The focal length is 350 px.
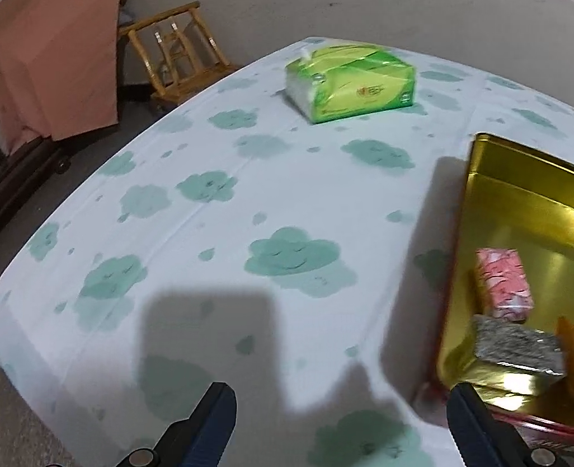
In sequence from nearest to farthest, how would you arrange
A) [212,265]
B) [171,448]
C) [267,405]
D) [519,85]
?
[171,448], [267,405], [212,265], [519,85]

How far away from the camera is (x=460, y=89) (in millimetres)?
431

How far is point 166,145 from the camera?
0.39 metres

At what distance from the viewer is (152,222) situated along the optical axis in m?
0.30

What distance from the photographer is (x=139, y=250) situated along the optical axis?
0.907 ft

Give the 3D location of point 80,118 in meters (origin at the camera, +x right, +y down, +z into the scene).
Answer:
(-1.161, -0.686, 1.610)

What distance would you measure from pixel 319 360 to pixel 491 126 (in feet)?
1.16

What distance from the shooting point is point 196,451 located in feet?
0.24

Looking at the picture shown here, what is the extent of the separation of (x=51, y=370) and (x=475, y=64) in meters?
1.33

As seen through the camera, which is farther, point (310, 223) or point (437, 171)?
point (437, 171)

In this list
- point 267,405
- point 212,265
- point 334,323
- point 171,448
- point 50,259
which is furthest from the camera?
point 50,259

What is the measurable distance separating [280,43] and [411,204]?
1.38 meters

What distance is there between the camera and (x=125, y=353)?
0.21 m

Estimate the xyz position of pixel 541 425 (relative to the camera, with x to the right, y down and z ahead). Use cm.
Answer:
(11.2, 8.2, 10.4)

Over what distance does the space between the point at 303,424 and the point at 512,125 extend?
418mm

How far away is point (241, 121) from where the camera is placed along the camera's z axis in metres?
0.40

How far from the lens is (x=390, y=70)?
13.95 inches

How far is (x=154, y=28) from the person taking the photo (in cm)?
128.9

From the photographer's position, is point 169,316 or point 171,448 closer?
point 171,448

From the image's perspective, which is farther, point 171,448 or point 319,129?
point 319,129

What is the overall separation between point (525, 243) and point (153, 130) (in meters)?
0.44

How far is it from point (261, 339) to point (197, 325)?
4.6 cm

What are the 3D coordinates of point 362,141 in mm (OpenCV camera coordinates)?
(75, -97, 342)
